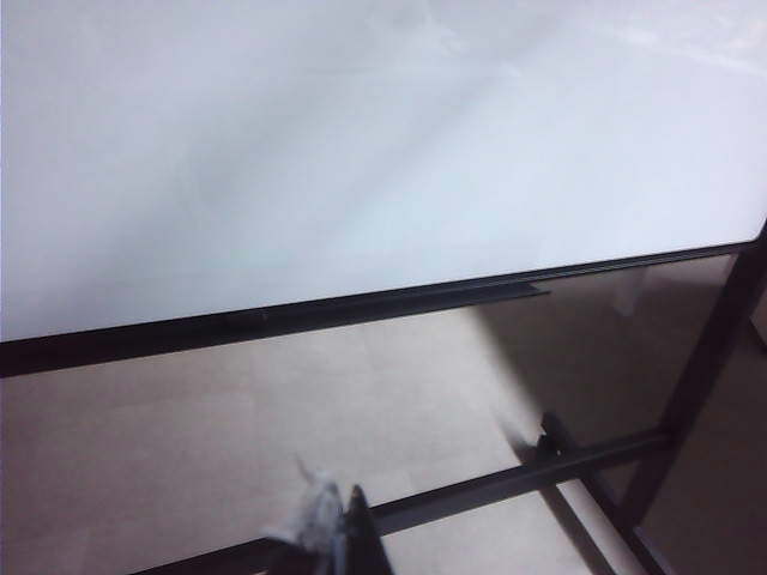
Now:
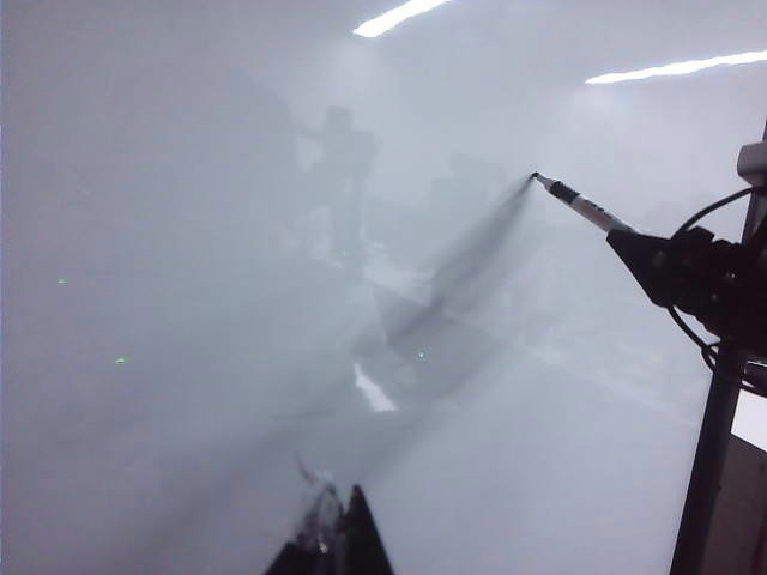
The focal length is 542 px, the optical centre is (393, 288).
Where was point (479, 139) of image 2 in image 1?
out of view
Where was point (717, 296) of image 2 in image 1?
moved
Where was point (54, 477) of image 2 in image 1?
out of view
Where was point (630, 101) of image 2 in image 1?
out of view
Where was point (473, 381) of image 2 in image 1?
out of view
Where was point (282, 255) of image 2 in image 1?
out of view
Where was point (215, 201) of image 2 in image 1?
out of view
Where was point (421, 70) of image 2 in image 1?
out of view
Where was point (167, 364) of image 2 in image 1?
out of view
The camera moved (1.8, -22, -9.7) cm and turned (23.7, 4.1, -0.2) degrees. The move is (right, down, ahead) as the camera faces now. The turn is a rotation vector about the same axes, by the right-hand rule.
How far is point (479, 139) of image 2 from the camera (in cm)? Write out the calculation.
Same point in image 1: out of view, so can't triangulate
Estimated depth ≈ 46.7 cm
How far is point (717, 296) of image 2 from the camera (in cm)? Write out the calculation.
Same point in image 1: it moved, so can't triangulate
Estimated depth ≈ 36.5 cm
